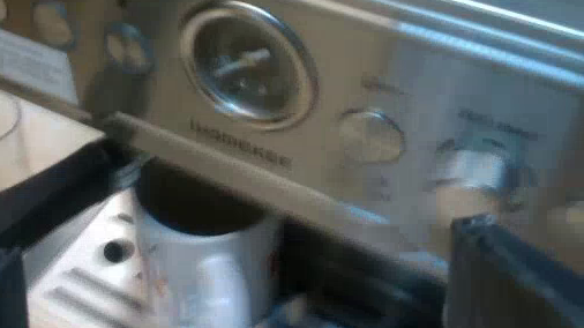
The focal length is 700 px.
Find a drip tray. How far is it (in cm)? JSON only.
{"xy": [90, 323], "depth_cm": 40.7}
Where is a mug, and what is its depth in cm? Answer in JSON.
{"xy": [208, 245], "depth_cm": 34.5}
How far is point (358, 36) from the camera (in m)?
0.195
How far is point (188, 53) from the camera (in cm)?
22.8
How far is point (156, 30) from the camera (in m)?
0.228
